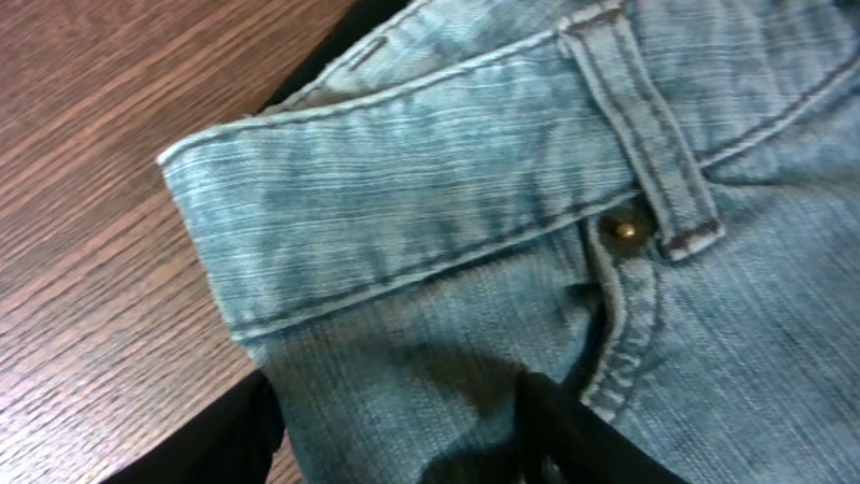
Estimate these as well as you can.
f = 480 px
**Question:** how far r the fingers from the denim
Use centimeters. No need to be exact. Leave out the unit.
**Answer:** 7

